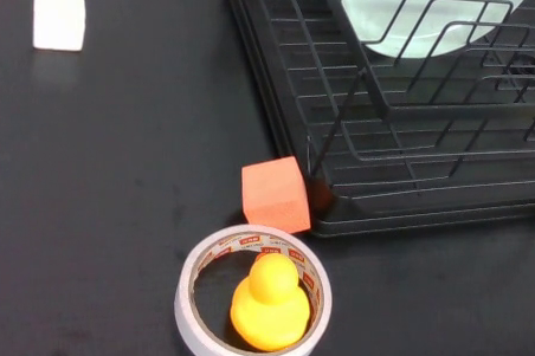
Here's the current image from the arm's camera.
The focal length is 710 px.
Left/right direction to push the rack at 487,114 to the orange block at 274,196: left.
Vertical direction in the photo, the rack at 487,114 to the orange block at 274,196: down.
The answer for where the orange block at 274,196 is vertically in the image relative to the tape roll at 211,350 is up.
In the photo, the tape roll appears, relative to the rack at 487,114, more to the left.
